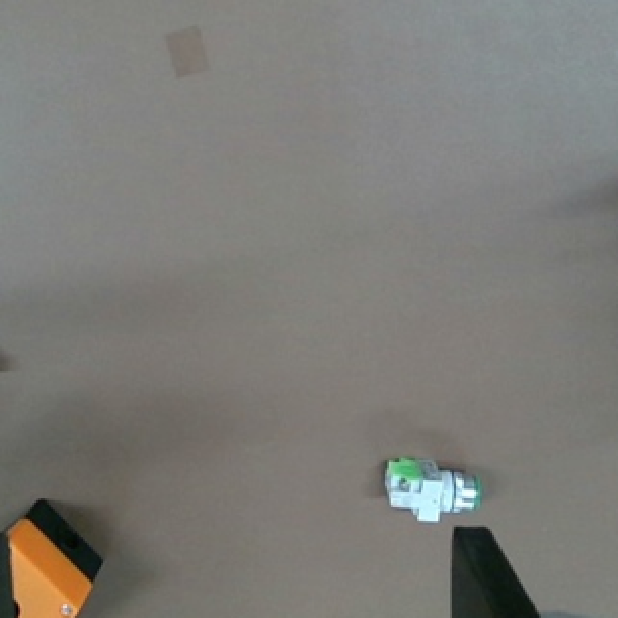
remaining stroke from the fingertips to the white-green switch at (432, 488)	33.2 cm
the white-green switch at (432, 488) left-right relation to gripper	right
